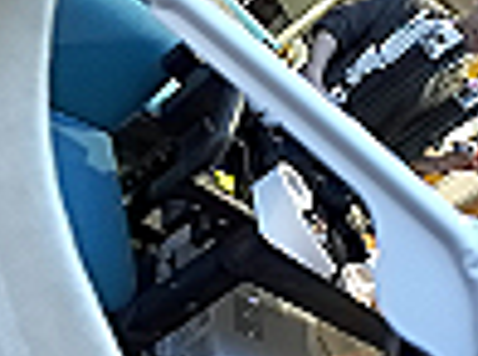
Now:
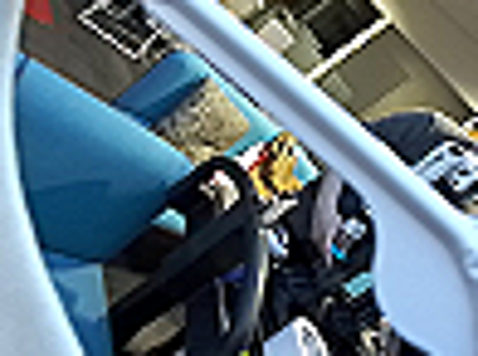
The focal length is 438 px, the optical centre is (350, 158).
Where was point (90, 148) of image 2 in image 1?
[90, 14]
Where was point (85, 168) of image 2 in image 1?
[87, 33]
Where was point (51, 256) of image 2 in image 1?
[63, 119]
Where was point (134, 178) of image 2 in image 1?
[134, 48]
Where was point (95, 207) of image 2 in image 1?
[99, 75]
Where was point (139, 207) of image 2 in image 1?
[140, 78]
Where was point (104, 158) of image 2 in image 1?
[105, 25]
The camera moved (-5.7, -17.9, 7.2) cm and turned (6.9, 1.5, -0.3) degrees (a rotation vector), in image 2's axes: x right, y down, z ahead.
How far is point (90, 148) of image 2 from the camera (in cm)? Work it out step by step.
In image 1: (90, 14)
Lens distortion: small
With the camera's turn undone = (90, 14) rotated by (-6.9, -1.5, 0.3) degrees = (83, 67)
Disparity in y = 67 - 148 = -81 px
Pixels from centre = 67 - 158 = -91 px
Depth = (focal length * move down - pixels from centre * move ahead) / disparity = (438 * (-17.9) - (-91) * 7.2) / (-81) = (-7840.2 - (-655.2)) / (-81) = -7185 / (-81) = 88.7 cm
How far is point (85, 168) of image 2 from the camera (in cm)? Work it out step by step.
In image 1: (87, 33)
Lens distortion: small
With the camera's turn undone = (87, 33) rotated by (-6.9, -1.5, 0.3) degrees = (79, 86)
Disparity in y = 86 - 168 = -82 px
Pixels from centre = 86 - 158 = -72 px
Depth = (focal length * move down - pixels from centre * move ahead) / disparity = (438 * (-17.9) - (-72) * 7.2) / (-82) = (-7840.2 - (-518.4)) / (-82) = -7321.8 / (-82) = 89.3 cm
